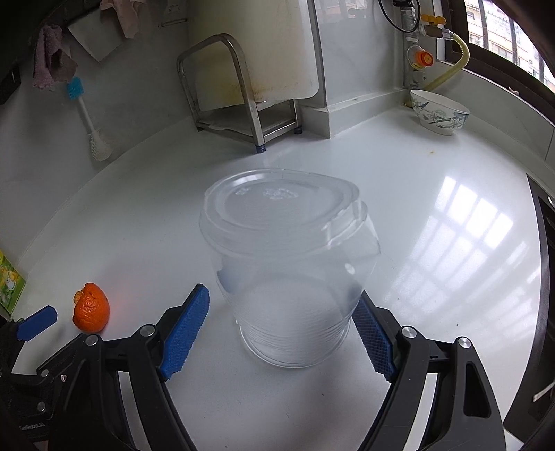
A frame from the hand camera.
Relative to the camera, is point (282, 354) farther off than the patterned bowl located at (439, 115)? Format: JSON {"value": false}
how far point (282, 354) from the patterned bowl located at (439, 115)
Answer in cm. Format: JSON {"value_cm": 37.9}
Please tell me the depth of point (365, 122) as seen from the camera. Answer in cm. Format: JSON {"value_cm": 29.3}
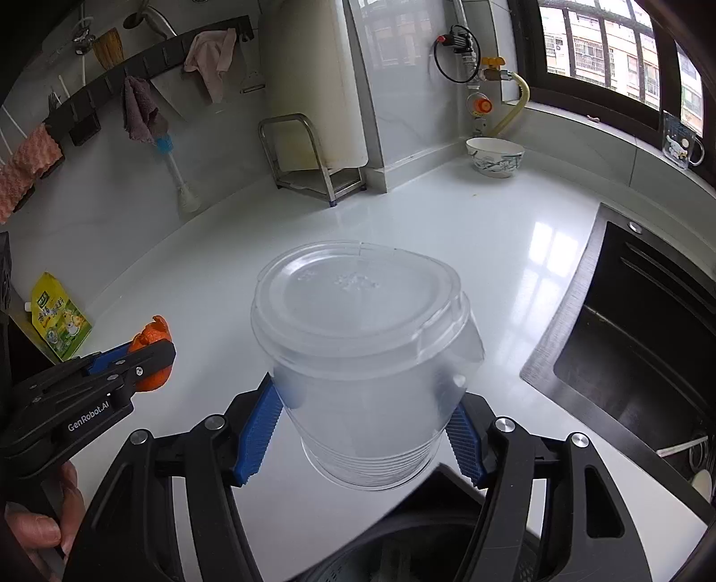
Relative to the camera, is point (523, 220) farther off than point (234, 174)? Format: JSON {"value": false}
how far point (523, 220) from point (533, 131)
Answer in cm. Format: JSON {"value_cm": 29.2}
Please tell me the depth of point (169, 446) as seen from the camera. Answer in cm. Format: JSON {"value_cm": 6.5}
